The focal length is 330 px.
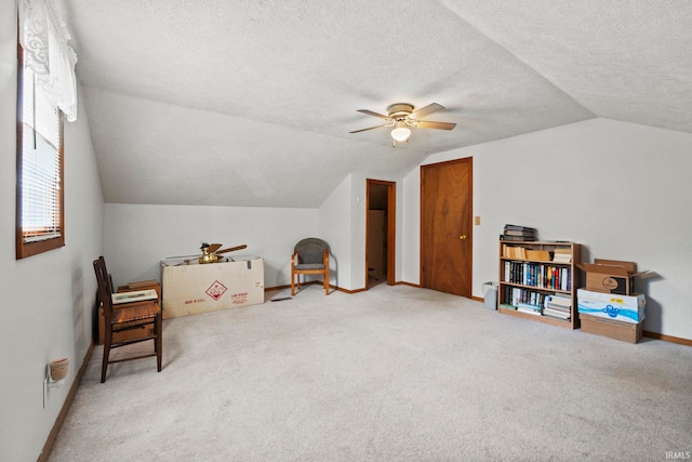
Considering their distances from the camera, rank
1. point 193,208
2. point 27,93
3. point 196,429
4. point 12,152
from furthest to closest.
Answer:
1. point 193,208
2. point 196,429
3. point 27,93
4. point 12,152

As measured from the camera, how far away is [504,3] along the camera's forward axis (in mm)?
1588

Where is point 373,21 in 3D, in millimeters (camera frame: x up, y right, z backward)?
(1150, 151, -1803)

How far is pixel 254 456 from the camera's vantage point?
164cm

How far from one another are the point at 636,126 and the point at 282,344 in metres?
4.11

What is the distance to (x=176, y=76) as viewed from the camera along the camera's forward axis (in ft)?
8.13

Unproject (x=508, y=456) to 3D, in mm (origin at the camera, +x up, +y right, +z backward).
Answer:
(-1117, 808, -1634)

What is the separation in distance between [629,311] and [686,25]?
2.66m

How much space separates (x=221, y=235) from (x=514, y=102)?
13.4 feet

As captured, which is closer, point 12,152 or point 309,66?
point 12,152

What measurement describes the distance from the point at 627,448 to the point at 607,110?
2.80 meters

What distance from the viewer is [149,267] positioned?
437 centimetres

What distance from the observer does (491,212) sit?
4.58 meters

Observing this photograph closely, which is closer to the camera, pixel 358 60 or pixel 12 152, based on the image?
pixel 12 152

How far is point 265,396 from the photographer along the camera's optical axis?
218 centimetres

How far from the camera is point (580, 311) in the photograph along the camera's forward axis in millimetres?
3424

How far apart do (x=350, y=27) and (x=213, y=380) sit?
2.51 meters

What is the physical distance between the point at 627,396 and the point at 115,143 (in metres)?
4.78

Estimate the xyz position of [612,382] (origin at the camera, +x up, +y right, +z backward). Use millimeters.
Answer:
(-1087, 1913, -2361)

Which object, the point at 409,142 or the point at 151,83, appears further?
the point at 409,142

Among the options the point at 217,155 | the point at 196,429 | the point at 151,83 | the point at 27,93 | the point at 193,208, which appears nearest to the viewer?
the point at 27,93

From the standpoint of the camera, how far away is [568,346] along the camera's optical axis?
302cm

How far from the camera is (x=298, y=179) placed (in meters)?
4.83
